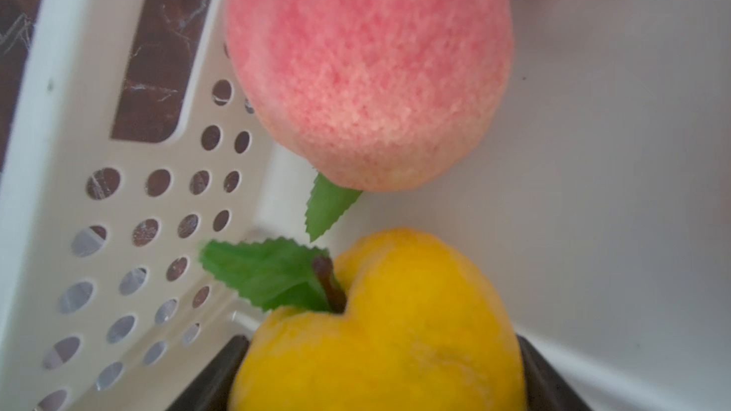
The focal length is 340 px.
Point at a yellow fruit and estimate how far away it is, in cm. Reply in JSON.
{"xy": [414, 374], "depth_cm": 6.5}
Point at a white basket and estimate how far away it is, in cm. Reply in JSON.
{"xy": [630, 204], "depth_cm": 10.6}
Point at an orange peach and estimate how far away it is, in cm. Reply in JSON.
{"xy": [367, 20], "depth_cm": 6.3}
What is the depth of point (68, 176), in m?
0.08
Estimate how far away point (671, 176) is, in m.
0.10
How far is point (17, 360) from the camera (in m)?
0.08
